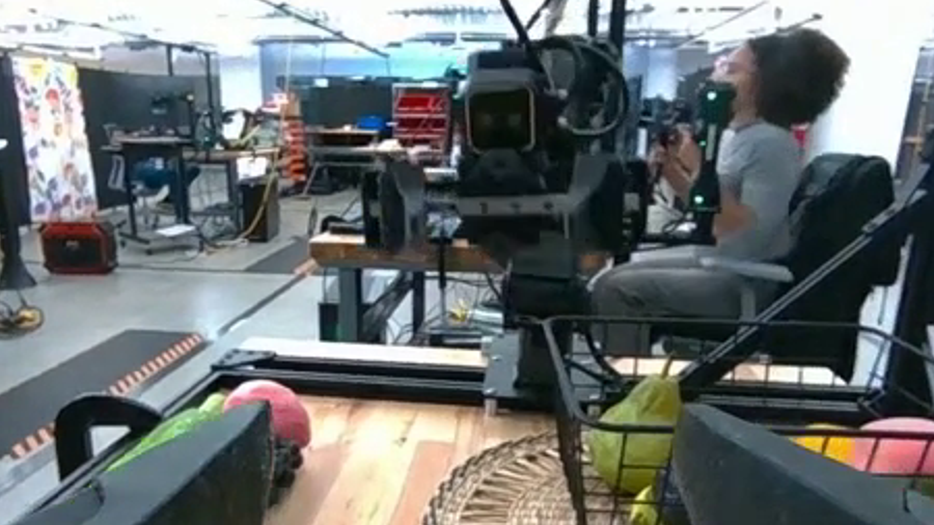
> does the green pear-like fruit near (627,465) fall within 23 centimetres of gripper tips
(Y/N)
N
